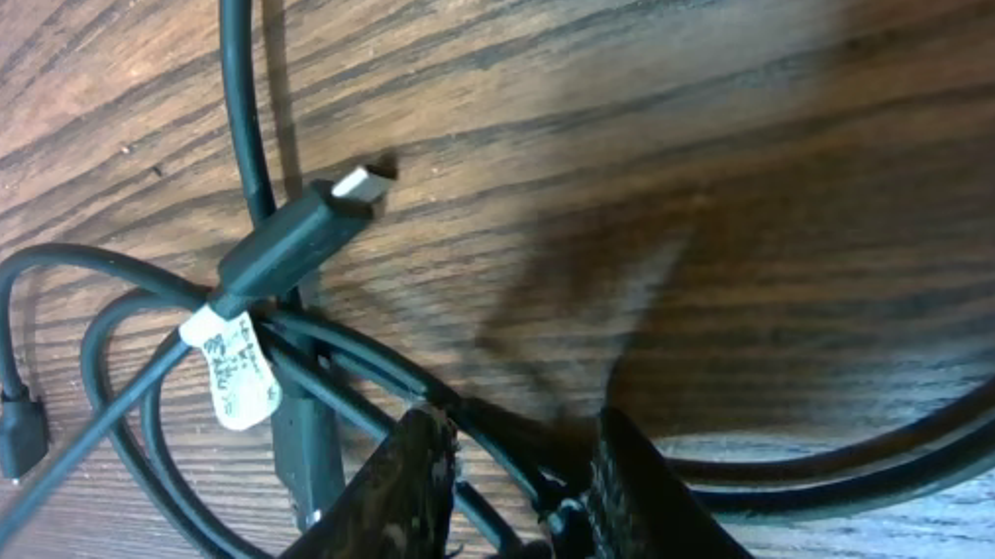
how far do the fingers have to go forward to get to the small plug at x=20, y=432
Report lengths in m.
0.067
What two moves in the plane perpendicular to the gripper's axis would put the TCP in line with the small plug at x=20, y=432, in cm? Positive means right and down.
-15.0, 6.6
